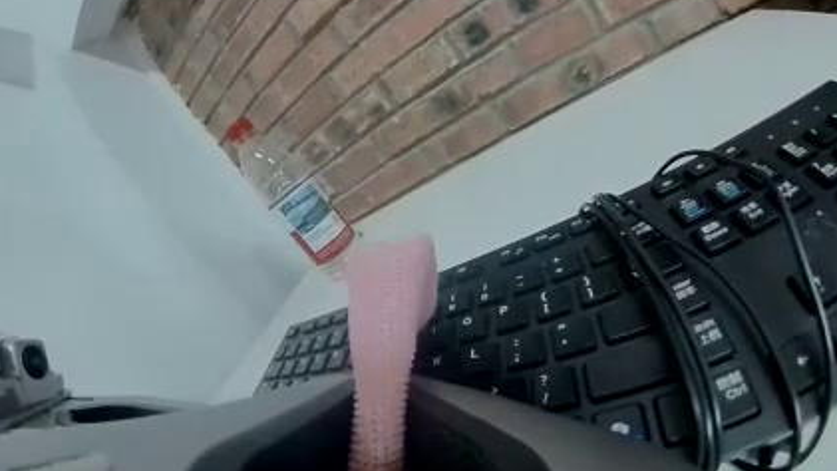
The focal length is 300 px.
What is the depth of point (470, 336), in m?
0.133
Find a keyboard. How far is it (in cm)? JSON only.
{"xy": [549, 322], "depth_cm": 11.0}
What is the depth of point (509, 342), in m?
0.115
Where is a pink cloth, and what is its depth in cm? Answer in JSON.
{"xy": [390, 277], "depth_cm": 10.0}
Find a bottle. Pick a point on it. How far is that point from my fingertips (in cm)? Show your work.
Where the fingertips would meet: at (362, 372), depth ≈ 10.7 cm
Bottle: at (275, 171), depth ≈ 32.2 cm
Ahead = object depth - fingertip depth = 32.2 - 10.7 = 21.5 cm
Right of the fingertips ≈ -11.1 cm
Down from the fingertips ≈ -11.9 cm
Distance = √(ahead² + right² + down²) = √(21.5² + (-11.1)² + (-11.9)²) = 27.0 cm
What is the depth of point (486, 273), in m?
0.162
